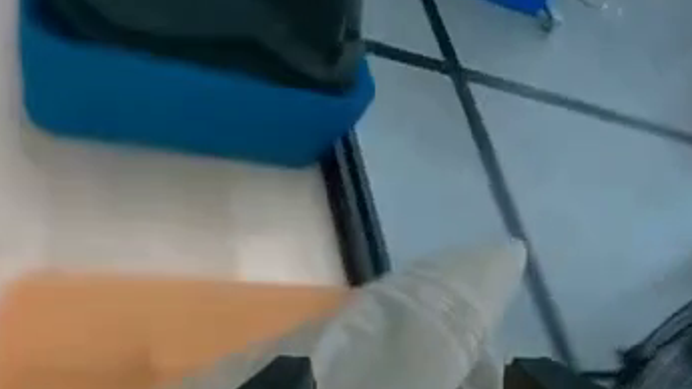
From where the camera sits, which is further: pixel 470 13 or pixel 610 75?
pixel 610 75

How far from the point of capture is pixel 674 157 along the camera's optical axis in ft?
8.616

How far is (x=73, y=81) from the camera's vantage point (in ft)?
1.003

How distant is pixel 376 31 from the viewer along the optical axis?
2.109 meters

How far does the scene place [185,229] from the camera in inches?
12.66

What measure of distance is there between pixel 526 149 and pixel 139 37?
1.955 m

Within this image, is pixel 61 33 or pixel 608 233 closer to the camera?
pixel 61 33

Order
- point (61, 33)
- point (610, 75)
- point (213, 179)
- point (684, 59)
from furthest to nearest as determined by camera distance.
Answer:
point (684, 59), point (610, 75), point (213, 179), point (61, 33)

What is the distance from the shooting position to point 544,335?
1673mm

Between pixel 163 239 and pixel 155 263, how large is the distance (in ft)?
0.047

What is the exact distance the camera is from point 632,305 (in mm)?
1930

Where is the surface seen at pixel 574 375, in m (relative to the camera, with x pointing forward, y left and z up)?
(0.092, -0.033, -0.026)

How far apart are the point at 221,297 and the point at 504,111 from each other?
2027 mm

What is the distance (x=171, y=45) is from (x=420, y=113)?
1724 millimetres

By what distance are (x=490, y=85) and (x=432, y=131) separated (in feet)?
1.325

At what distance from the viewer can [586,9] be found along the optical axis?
3.012 meters

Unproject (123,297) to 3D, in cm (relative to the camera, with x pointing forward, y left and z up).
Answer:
(28.2, 9.8, -4.6)

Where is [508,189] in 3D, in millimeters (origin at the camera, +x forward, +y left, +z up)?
(1966, -489, 11)

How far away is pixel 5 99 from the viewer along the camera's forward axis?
31.5cm

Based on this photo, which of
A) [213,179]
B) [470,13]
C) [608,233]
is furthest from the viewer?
[470,13]

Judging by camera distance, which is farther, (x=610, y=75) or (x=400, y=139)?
(x=610, y=75)

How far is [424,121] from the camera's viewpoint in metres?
1.982
